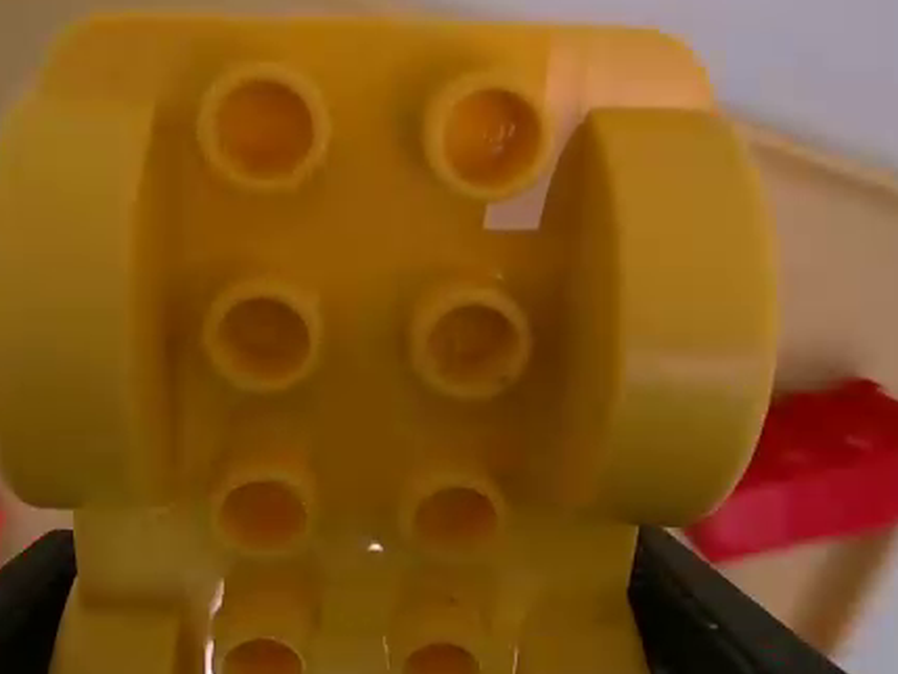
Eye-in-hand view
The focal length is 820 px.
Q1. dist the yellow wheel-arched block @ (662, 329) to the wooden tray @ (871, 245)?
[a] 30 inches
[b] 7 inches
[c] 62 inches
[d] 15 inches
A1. [b]

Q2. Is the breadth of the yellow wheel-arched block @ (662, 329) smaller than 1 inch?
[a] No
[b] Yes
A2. [b]

